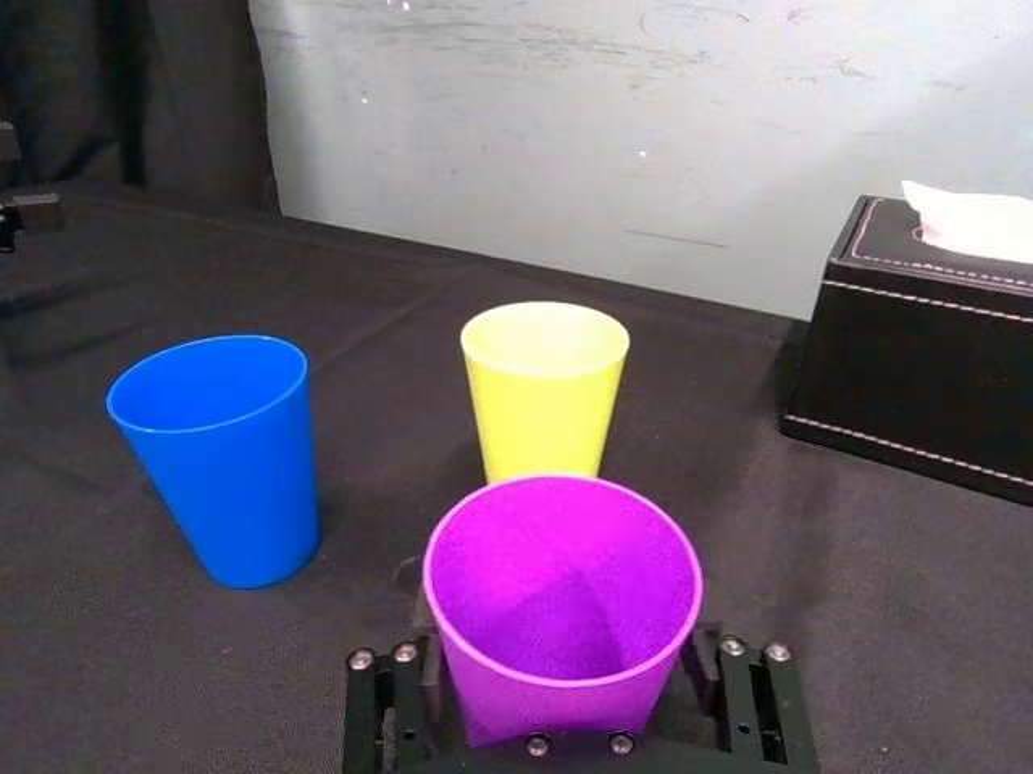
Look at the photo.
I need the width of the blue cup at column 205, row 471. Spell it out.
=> six centimetres
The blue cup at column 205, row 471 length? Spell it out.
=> nine centimetres
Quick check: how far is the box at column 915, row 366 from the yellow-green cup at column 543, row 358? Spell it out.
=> sixteen centimetres
